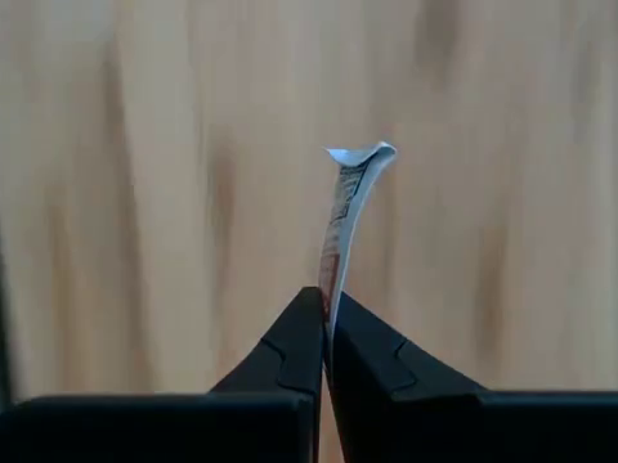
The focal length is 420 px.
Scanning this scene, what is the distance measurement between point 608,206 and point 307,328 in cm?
15.8

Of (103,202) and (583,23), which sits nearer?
(583,23)

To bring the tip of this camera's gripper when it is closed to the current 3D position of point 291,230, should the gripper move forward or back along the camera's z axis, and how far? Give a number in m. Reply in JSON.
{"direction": "forward", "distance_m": 0.093}

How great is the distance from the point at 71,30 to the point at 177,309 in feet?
0.524

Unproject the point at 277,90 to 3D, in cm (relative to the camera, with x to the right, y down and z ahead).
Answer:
(-1.5, -6.7, 19.7)

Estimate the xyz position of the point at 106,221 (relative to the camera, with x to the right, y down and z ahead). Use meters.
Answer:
(-0.111, -0.005, 0.223)

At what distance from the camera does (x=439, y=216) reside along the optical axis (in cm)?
18.9

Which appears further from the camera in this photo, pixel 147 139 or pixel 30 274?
pixel 30 274

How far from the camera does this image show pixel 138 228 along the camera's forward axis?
0.719 ft

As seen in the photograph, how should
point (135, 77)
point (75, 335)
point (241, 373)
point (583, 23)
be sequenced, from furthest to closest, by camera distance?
point (75, 335) → point (135, 77) → point (583, 23) → point (241, 373)

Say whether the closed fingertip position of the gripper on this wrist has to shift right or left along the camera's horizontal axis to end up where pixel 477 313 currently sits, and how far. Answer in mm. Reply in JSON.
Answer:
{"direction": "right", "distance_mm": 70}

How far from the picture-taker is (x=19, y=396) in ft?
0.812

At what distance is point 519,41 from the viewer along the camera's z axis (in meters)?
0.175

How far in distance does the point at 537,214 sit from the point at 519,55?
0.066 m

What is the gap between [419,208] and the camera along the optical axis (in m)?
0.190

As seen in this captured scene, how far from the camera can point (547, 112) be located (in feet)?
0.578

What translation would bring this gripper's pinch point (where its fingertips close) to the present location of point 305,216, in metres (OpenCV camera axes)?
(-0.007, -0.026, 0.091)

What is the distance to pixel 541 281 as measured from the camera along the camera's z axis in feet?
0.602

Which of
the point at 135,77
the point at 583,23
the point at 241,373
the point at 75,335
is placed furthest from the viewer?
the point at 75,335

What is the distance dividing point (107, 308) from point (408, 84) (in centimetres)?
19.5

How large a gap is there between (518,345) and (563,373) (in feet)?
0.071

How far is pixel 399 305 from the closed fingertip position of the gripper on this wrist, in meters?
0.096

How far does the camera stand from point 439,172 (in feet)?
0.613

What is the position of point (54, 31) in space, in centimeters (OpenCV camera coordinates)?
(-13.7, -10.8, 21.7)

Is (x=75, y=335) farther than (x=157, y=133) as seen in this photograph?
Yes

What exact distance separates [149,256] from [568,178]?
20.0 centimetres

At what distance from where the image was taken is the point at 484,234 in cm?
18.6
